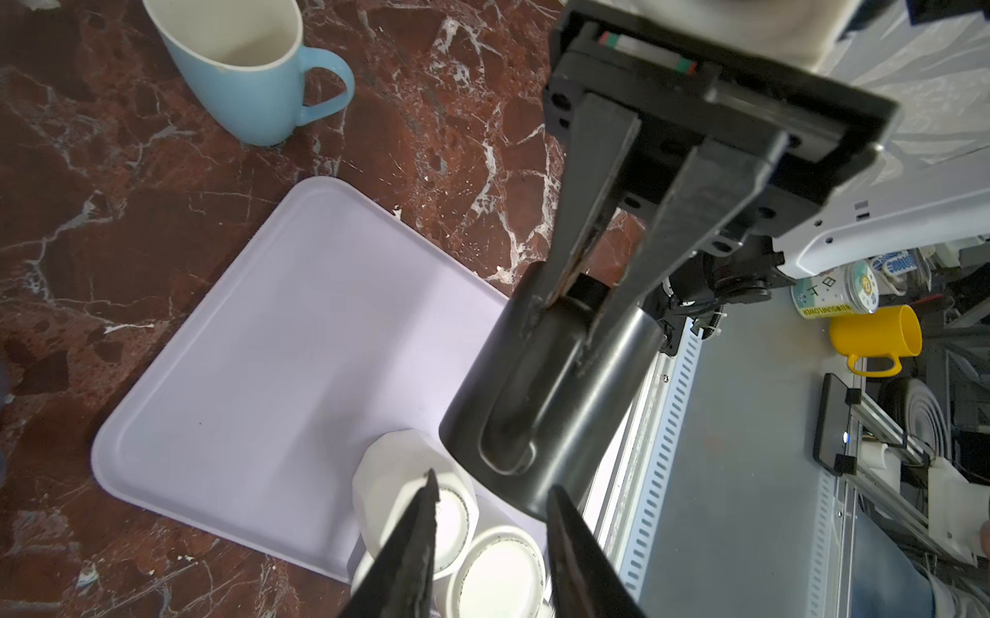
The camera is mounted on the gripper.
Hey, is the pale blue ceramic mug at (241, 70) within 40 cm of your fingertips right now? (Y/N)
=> Y
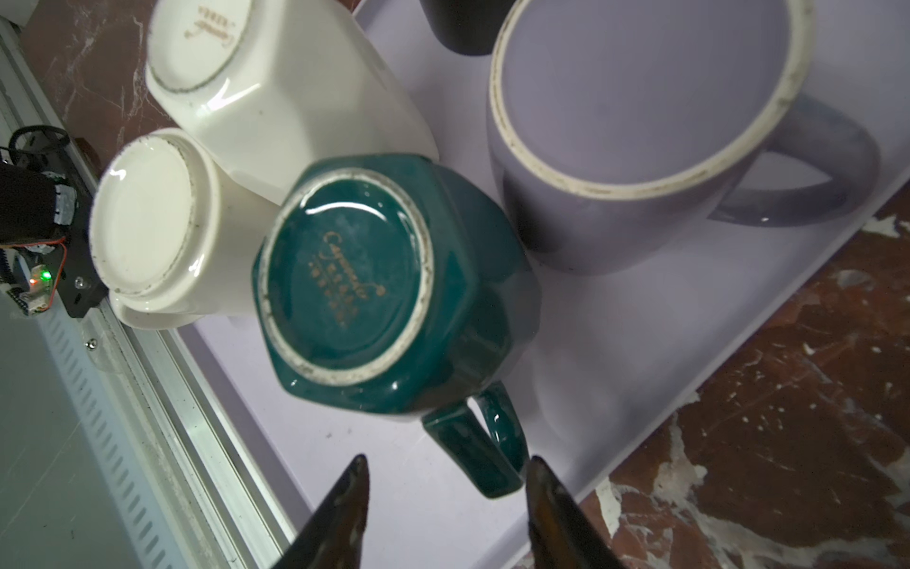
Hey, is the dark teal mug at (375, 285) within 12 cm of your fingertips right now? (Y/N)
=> Y
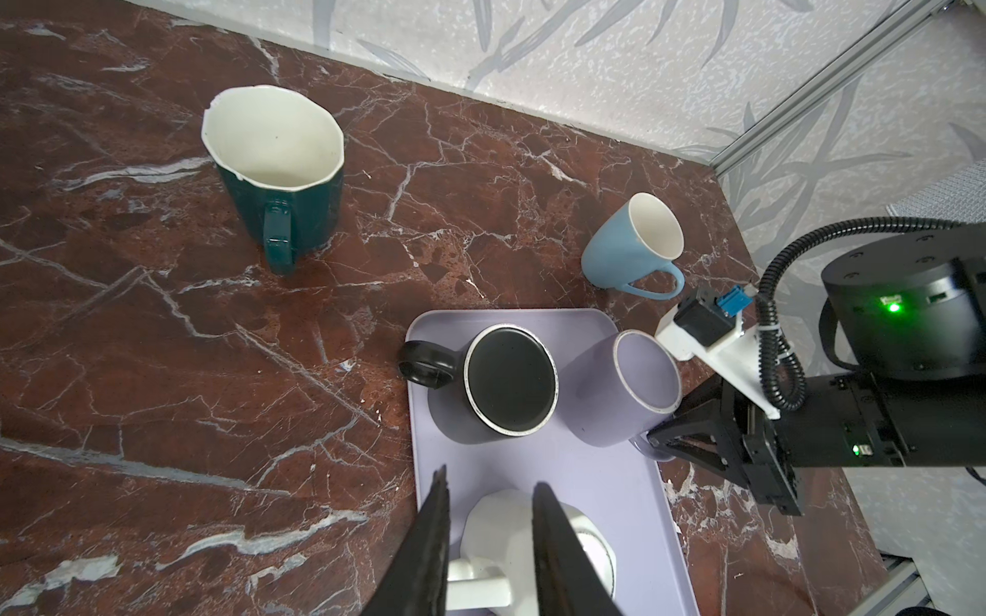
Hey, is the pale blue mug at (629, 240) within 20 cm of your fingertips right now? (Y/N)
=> N
